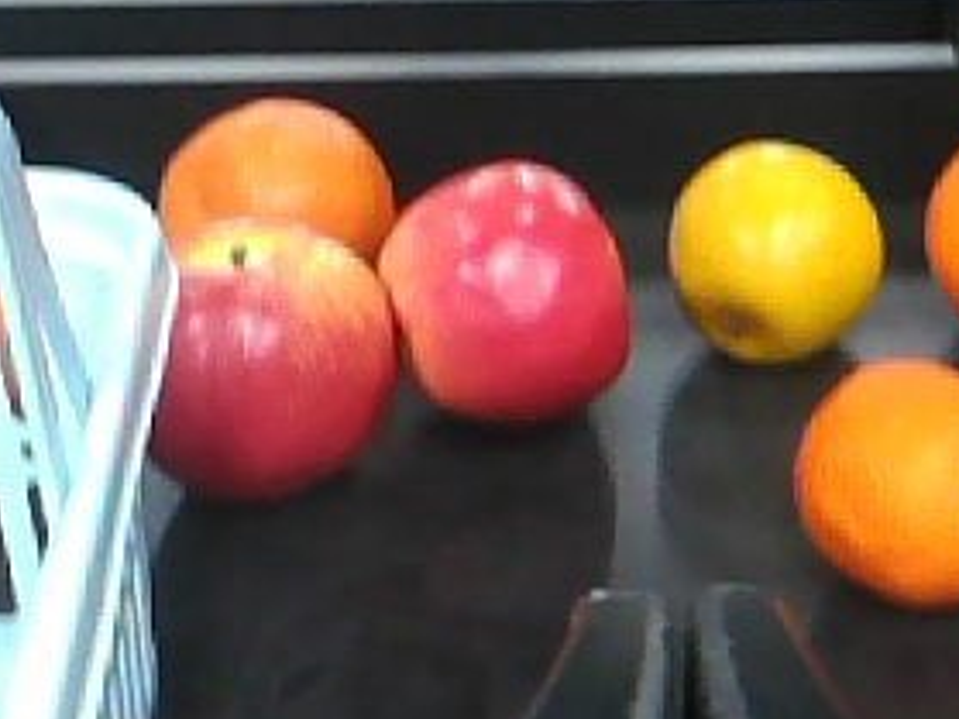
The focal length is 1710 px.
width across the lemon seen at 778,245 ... 8.2 cm.
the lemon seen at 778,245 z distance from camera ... 62.8 cm.
